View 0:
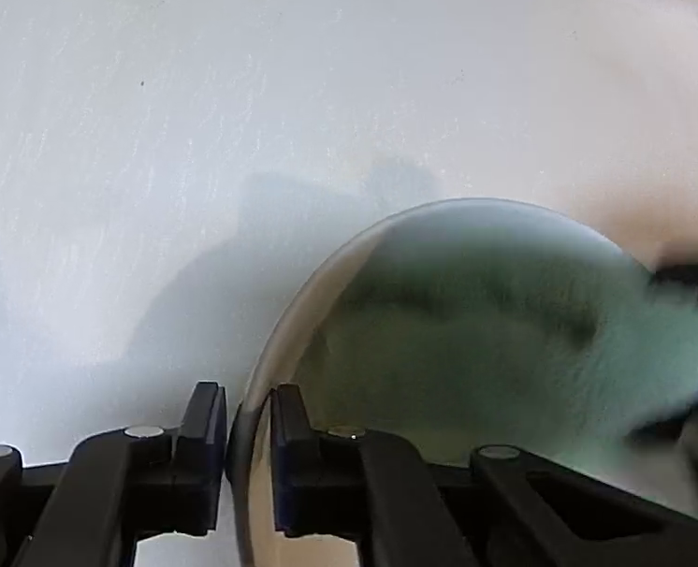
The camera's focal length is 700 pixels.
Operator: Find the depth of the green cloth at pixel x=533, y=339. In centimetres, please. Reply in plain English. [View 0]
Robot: Depth: 19 cm.
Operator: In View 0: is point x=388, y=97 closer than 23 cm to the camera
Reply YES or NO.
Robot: NO.
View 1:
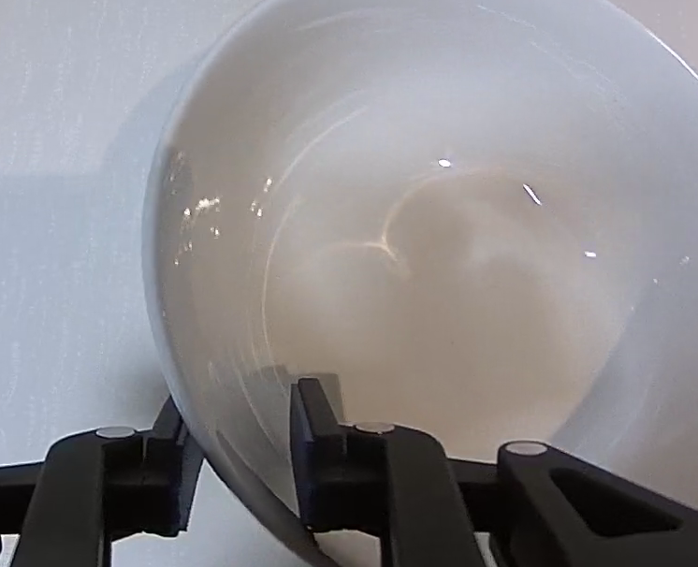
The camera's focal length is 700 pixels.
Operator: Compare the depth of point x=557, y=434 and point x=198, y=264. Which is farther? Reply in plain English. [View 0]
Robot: Looks like point x=198, y=264.
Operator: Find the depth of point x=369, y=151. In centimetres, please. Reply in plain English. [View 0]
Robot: 28 cm or so.
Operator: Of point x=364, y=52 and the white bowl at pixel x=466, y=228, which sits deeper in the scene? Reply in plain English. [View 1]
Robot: The white bowl at pixel x=466, y=228 is the more distant one.
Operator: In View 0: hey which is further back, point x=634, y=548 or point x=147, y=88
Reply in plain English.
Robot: That's point x=147, y=88.
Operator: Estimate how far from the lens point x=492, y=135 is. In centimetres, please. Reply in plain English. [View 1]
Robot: 19 cm from the camera.
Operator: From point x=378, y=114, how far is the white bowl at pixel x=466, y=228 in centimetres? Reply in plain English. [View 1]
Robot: They're about 4 cm apart.
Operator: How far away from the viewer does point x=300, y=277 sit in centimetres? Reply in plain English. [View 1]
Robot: Close to 18 cm.
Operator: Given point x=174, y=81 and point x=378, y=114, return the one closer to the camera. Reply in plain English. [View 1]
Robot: Point x=378, y=114, I think.
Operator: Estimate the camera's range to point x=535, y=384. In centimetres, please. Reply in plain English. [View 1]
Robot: Close to 19 cm.
